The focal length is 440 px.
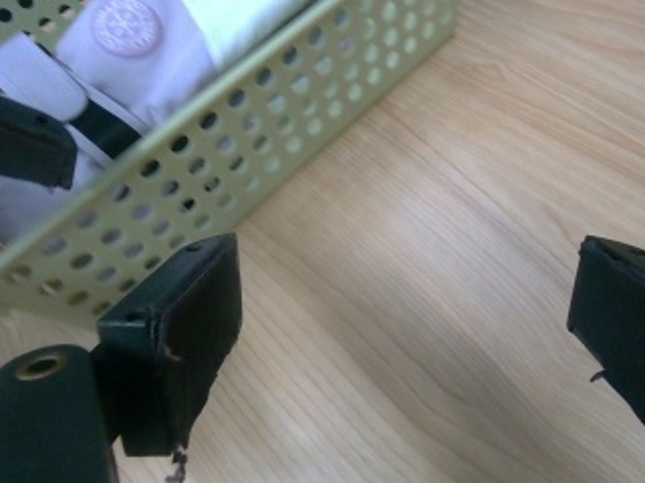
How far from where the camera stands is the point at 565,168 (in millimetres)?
213

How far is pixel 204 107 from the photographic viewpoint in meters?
0.18

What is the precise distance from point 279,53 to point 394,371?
145 mm

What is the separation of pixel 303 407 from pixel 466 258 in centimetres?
10.2

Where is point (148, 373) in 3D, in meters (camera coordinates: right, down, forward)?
(-0.026, 0.020, 0.067)

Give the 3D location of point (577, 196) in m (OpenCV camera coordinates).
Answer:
(0.126, -0.022, 0.206)

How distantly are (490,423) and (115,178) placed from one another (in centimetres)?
17.6

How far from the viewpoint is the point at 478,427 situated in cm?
17.4

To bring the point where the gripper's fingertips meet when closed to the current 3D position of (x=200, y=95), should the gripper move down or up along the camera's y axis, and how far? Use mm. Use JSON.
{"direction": "up", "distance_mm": 63}

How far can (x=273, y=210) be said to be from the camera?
243 mm

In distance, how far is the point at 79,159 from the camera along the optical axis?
19.5cm

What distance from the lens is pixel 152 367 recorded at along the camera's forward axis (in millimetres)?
67

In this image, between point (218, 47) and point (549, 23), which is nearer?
point (218, 47)

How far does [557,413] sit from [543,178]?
0.11 m

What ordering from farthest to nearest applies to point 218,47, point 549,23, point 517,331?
point 549,23 > point 218,47 > point 517,331

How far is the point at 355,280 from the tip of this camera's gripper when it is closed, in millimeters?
104

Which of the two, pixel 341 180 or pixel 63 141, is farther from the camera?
pixel 341 180

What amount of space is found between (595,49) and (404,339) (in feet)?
0.67

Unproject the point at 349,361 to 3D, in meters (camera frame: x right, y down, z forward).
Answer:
(0.013, 0.054, 0.198)

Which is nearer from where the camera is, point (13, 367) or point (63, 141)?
point (13, 367)

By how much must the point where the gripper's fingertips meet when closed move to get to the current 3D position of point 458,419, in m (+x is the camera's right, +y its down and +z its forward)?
(0.037, 0.068, 0.066)

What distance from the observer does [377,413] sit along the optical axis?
0.19 meters

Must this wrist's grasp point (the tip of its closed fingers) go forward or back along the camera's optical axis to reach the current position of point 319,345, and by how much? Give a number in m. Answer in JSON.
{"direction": "forward", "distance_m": 0.094}

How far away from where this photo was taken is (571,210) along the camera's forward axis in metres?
0.20

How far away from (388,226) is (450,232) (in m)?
0.03

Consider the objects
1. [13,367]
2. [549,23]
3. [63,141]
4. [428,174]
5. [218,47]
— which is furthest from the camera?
[549,23]

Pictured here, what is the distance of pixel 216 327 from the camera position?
0.09 meters
